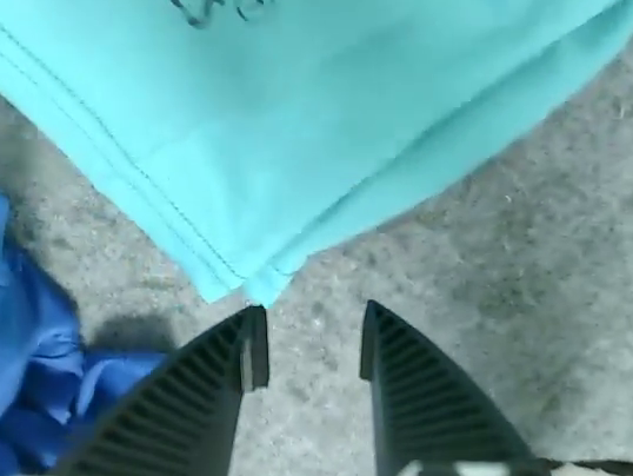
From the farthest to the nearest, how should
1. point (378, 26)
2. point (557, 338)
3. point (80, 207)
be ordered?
point (557, 338) > point (80, 207) > point (378, 26)

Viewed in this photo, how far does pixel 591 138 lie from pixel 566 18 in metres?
0.048

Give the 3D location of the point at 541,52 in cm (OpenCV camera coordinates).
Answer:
(6.8, -5.6, 16.3)

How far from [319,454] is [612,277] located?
0.465 feet

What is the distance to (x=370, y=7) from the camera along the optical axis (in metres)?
0.156

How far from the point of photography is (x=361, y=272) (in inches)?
8.07

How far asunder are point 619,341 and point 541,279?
4.5 centimetres

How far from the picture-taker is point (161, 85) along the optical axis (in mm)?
165

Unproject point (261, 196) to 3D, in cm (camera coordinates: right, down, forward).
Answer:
(-1.8, -1.4, 17.3)

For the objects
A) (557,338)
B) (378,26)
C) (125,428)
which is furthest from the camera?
(557,338)

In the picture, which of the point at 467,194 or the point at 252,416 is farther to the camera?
the point at 252,416

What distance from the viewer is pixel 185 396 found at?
0.324 feet

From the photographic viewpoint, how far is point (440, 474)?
7.6cm

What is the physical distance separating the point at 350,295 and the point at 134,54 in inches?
4.52

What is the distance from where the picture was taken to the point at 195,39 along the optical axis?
0.529 ft

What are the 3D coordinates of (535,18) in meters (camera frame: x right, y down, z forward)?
(0.064, -0.064, 0.157)

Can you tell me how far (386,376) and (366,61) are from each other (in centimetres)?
9.9

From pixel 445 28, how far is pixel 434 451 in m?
0.122

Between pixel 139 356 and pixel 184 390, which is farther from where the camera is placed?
pixel 139 356

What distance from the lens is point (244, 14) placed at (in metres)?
0.159

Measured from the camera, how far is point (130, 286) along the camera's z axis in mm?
205

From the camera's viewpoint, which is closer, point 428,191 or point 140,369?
point 428,191

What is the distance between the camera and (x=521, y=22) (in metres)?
0.158
